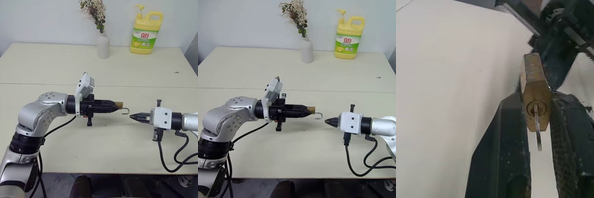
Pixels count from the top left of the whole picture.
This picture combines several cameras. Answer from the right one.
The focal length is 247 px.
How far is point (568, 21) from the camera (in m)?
0.17
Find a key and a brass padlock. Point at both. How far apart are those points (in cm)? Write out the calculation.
Key: pixel (538, 127), depth ≈ 9.4 cm
Brass padlock: pixel (535, 98), depth ≈ 9.6 cm
Difference across the image ≈ 1.1 cm
Depth difference = 9.6 - 9.4 = 0.2 cm
Distance = √(difference across the image² + depth difference²) = √(1.1² + 0.2²) = 1.1 cm
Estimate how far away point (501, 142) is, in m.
0.07
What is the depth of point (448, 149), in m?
0.24
